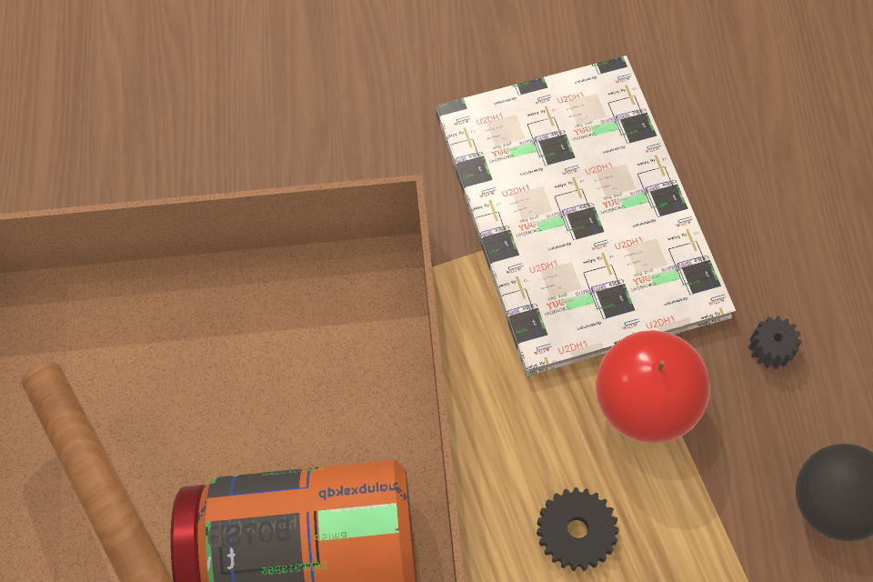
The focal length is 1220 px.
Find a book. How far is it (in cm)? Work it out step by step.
Pixel: (580, 215)
Opposite edges: (482, 246), (678, 179)
Apparent size = √((678 − 482)² + (246 − 179)²) = 207 px
True size ≈ 14.1 cm
Depth = focal length × true size ÷ apparent size = 1220 × 14.1 ÷ 207 = 83.1 cm
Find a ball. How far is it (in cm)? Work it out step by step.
Pixel: (837, 492)
Opposite edges: (834, 445), (834, 538)
Apparent size = 538 − 445 = 93 px
True size ≈ 5.4 cm
Depth = focal length × true size ÷ apparent size = 1220 × 5.4 ÷ 93 = 70.8 cm
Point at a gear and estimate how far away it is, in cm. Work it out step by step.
Pixel: (775, 342)
Opposite edges: (760, 363), (788, 322)
Apparent size = √((788 − 760)² + (363 − 322)²) = 50 px
True size ≈ 3.1 cm
Depth = focal length × true size ÷ apparent size = 1220 × 3.1 ÷ 50 = 75.6 cm
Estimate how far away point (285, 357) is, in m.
0.784
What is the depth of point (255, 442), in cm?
76.2
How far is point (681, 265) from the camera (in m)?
0.795
